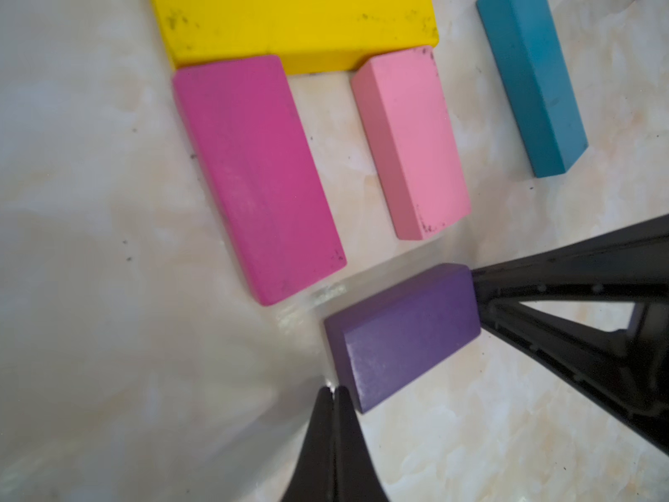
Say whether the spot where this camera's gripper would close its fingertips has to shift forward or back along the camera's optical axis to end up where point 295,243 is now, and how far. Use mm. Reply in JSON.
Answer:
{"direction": "back", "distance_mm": 17}

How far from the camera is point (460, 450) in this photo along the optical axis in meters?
0.133

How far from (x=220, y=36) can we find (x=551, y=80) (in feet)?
0.492

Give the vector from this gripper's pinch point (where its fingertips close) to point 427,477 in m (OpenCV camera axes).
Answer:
(0.040, 0.044, 0.028)

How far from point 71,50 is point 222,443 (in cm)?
10.6

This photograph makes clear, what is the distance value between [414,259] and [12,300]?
0.393 ft

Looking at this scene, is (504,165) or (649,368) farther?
(504,165)

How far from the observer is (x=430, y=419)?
124 mm

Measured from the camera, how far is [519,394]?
0.503 ft

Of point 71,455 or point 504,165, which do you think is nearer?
point 71,455

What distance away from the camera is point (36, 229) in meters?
0.066

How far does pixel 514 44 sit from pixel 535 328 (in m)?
0.118

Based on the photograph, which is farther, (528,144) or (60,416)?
(528,144)

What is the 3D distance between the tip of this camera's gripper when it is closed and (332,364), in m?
0.012

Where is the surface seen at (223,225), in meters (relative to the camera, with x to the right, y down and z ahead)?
(-0.033, -0.007, 0.084)

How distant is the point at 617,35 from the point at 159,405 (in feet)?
1.067

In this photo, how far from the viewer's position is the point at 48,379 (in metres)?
0.068

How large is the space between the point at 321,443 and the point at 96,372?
0.195 ft

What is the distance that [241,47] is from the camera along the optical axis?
71 millimetres

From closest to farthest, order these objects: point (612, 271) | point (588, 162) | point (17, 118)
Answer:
point (17, 118) → point (612, 271) → point (588, 162)

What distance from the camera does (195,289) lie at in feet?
0.268

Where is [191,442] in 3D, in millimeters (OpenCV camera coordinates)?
(-41, 52, 83)

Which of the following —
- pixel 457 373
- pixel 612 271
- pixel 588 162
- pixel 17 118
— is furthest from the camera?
pixel 588 162

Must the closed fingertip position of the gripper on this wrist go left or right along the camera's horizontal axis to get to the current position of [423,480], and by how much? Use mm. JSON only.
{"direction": "right", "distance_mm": 38}

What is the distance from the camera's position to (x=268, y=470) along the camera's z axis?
0.305 feet

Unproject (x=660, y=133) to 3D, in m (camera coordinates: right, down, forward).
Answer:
(0.269, -0.091, 0.229)

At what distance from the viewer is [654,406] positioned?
0.087 meters
